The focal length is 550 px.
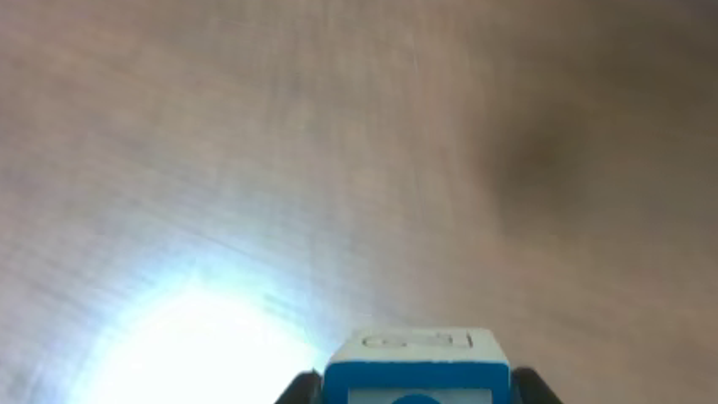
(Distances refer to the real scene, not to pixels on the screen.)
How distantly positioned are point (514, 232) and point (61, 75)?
0.164 m

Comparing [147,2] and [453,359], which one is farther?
[147,2]

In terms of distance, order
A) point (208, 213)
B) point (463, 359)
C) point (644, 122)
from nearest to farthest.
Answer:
point (463, 359)
point (644, 122)
point (208, 213)

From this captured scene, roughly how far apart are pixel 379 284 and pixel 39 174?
12.5 centimetres

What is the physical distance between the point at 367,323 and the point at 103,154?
10.8cm

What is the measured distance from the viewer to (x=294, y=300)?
194 mm

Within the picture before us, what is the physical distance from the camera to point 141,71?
0.633 ft

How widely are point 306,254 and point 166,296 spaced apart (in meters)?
0.053

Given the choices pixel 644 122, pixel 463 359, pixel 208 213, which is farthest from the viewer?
pixel 208 213

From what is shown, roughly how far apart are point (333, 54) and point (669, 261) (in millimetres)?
133

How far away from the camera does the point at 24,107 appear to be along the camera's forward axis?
199 mm

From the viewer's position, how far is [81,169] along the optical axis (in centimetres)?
19.9

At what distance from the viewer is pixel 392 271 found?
189 mm

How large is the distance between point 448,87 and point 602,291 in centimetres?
8.7

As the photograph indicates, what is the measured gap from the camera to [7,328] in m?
0.209

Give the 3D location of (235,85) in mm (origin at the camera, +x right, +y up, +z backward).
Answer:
(-41, 39, -189)

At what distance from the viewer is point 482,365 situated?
0.268ft

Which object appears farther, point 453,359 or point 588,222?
point 588,222

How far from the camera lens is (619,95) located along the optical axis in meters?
0.174

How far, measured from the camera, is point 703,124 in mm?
171

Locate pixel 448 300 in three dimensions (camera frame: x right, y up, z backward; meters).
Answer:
(0.031, -0.034, -0.188)

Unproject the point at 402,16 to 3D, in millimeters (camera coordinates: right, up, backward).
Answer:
(15, 61, -180)

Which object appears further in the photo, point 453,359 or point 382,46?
point 382,46
